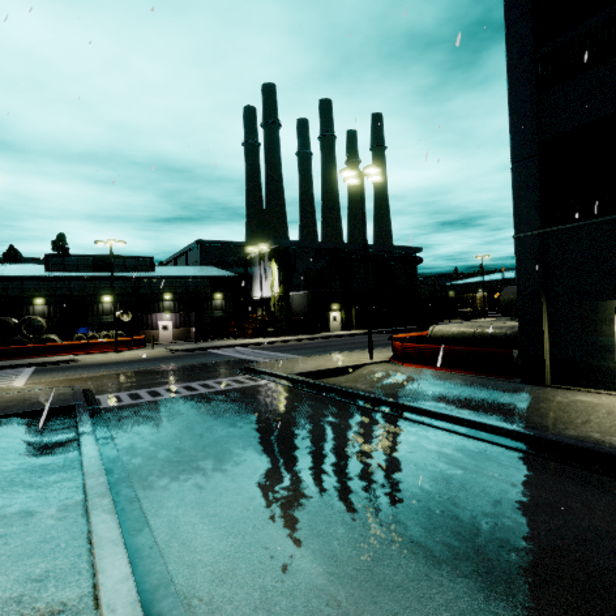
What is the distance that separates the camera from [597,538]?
16.1ft

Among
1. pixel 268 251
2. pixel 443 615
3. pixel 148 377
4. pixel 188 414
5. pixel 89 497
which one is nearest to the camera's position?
pixel 443 615

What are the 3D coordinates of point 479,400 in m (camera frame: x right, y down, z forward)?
(5.51, 2.98, 12.92)

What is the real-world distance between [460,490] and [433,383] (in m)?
9.17

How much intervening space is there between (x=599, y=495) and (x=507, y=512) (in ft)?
5.25

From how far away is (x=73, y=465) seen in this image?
9754mm

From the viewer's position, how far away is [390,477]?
7.29m

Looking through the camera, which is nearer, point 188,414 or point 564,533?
point 564,533

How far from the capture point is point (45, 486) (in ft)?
28.6

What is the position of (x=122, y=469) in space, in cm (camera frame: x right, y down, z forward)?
(-368, 324, 858)

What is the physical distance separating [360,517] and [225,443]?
4893 millimetres

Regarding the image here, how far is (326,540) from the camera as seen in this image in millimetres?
5429

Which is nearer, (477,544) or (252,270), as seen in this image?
(477,544)

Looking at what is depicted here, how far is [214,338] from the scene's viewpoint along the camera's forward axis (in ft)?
162

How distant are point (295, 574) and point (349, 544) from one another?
840mm

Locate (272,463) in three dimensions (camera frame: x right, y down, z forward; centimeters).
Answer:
(-70, 315, 841)

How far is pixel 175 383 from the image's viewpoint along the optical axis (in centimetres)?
1984

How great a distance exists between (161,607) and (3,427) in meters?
11.1

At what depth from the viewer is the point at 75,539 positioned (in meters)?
6.35

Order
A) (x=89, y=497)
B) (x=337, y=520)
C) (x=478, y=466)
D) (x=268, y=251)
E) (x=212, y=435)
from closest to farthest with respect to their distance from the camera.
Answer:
(x=337, y=520) → (x=89, y=497) → (x=478, y=466) → (x=212, y=435) → (x=268, y=251)

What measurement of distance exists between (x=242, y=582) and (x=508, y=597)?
2.87 meters

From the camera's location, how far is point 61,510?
23.7ft
